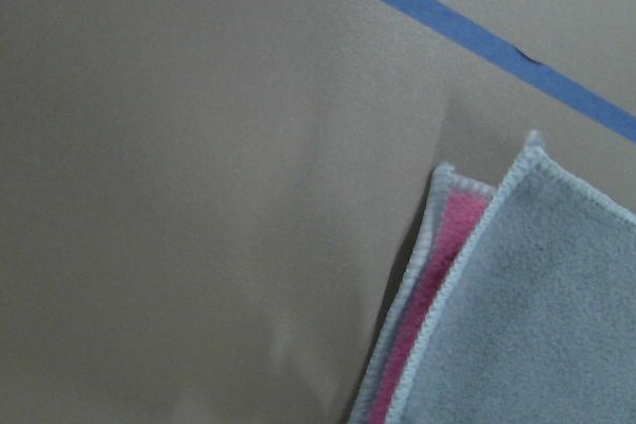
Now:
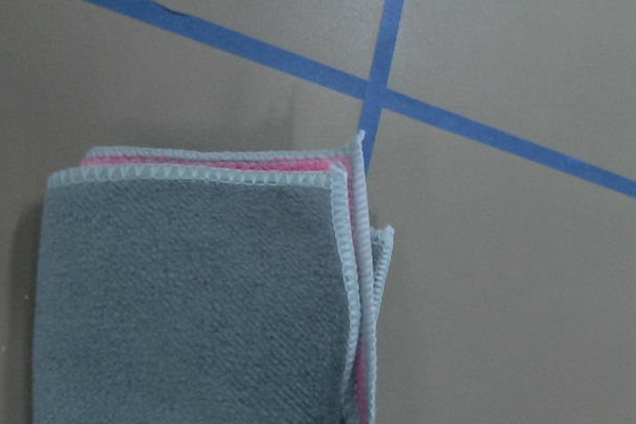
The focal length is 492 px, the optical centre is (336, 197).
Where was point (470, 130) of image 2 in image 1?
out of view
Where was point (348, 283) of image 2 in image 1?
out of view
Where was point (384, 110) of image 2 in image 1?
out of view
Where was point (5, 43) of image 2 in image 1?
[383, 85]
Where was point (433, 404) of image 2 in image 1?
out of view
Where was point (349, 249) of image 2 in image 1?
out of view
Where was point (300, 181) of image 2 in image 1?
out of view
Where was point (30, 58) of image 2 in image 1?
[403, 103]
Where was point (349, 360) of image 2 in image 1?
out of view
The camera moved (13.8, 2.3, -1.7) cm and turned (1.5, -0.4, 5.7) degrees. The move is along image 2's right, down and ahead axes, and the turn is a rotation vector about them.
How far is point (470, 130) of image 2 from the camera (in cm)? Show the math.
Match in image 1: out of view, so can't triangulate
Depth by eye ≈ 25.6 cm
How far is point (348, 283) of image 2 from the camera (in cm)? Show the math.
Match in image 1: out of view, so can't triangulate
Depth by eye ≈ 18.1 cm
